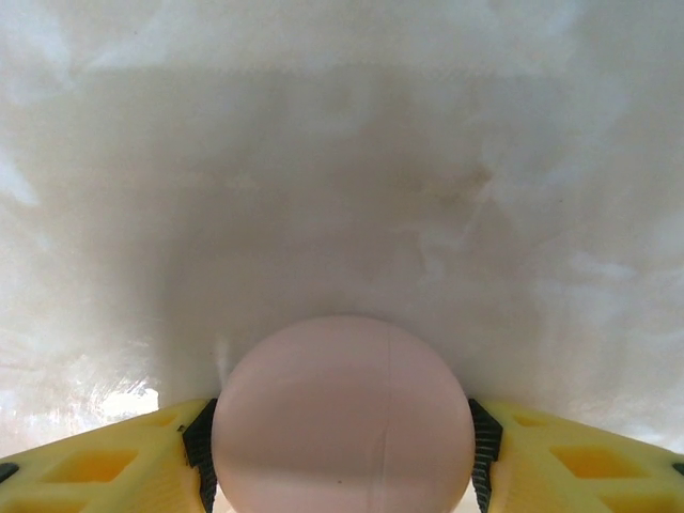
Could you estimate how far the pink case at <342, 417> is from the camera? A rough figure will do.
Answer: around 8 centimeters
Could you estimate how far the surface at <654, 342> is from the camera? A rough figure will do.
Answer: around 9 centimeters
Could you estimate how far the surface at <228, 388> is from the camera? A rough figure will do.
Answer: around 8 centimeters
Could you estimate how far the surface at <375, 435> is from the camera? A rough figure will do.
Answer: around 8 centimeters
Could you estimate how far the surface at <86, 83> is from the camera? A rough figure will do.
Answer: around 7 centimeters
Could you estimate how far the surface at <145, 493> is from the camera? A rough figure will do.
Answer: around 6 centimeters
